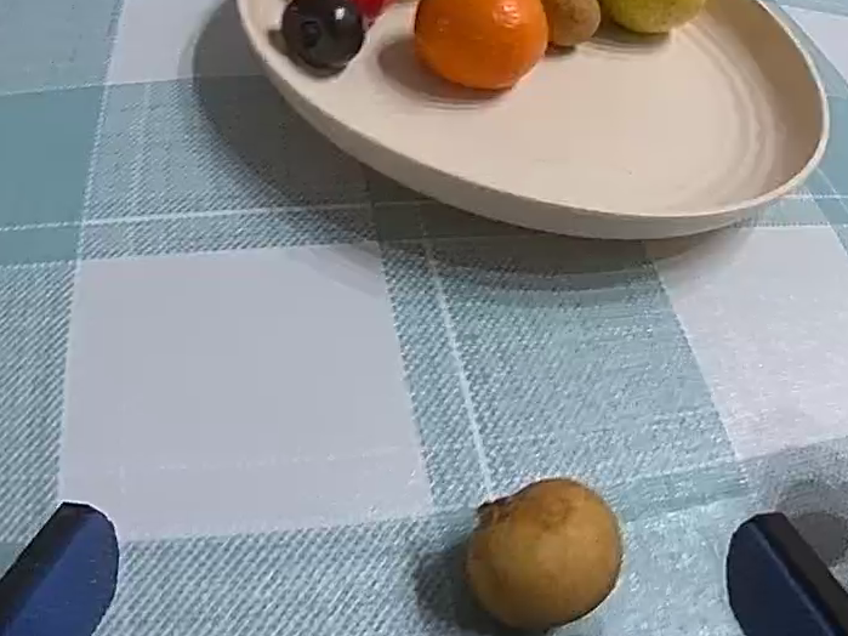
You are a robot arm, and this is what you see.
In this shot, the vertical image direction of the cream plate seen at column 624, row 137 with respect to the small brown fruit seen at column 544, row 558 is up.
To be horizontally centred in the photo, the cream plate seen at column 624, row 137 would need to move left.
Distance to the camera of the small brown fruit seen at column 544, row 558, compared with the cream plate seen at column 624, row 137: closer.
